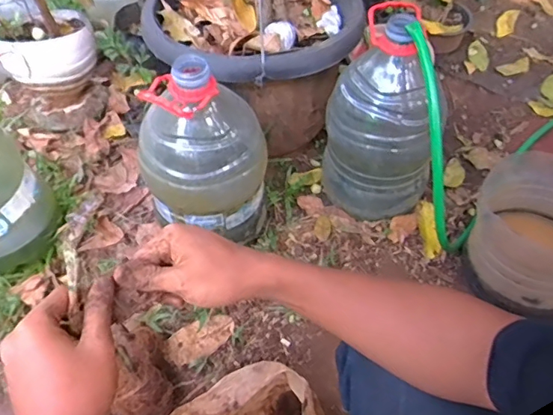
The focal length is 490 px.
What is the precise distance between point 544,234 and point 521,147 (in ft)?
1.326

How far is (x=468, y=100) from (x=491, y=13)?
58.8cm

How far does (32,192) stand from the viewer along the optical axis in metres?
1.045

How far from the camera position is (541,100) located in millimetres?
1416

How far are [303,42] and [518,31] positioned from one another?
0.978 meters

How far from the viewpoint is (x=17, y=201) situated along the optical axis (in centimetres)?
99.9

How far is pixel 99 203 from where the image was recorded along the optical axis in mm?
1199

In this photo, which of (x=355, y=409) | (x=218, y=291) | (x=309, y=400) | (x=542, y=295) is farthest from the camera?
(x=542, y=295)

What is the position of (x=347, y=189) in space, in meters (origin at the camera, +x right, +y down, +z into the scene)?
(0.159, -0.039, 1.082)

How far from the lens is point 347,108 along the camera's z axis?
94.2 cm

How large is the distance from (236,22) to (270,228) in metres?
0.489

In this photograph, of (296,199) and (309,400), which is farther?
(296,199)

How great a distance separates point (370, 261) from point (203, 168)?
0.461 m

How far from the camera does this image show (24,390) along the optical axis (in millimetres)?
361

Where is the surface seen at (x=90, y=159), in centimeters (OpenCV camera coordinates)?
(-48.4, -12.6, 129.0)

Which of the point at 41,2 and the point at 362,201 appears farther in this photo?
the point at 41,2

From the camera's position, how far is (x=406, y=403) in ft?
1.526

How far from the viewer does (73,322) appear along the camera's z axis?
1.351 ft

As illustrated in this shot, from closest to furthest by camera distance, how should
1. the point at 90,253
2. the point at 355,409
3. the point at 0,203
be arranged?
the point at 355,409 < the point at 0,203 < the point at 90,253

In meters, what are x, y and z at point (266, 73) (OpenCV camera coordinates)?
(-0.019, -0.263, 0.955)

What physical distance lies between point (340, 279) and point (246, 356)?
0.582 metres

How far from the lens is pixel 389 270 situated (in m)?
1.088
